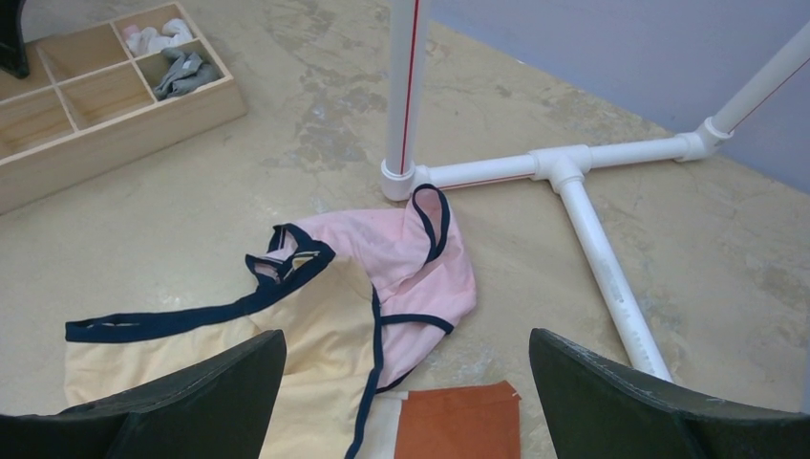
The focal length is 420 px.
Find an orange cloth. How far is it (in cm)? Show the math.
Position in the image: (459, 421)
Opposite edges: (399, 419), (519, 419)
Apparent size = 519 - 399 = 120 px
Real size ≈ 9.7 cm
Depth = focal length × real size / apparent size = 420 × 9.7 / 120 = 33.9 cm
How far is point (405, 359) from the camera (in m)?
0.35
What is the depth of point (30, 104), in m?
0.41
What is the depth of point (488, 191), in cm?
45.8
